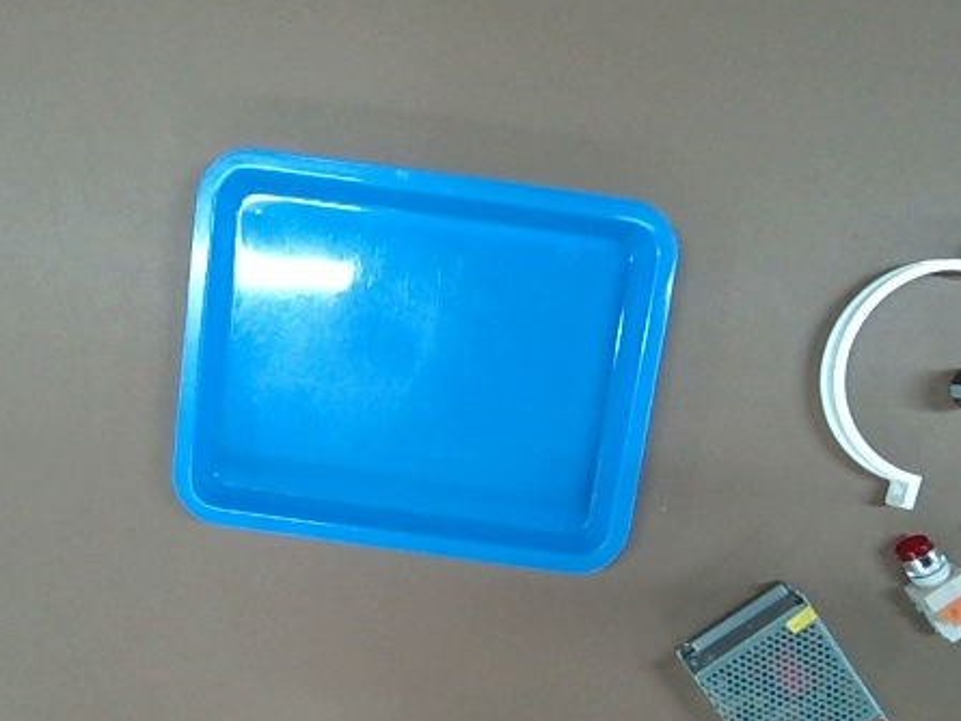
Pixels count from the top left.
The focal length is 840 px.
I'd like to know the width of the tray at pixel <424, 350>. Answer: 332 millimetres.
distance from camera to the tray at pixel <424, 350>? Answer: 617 millimetres.
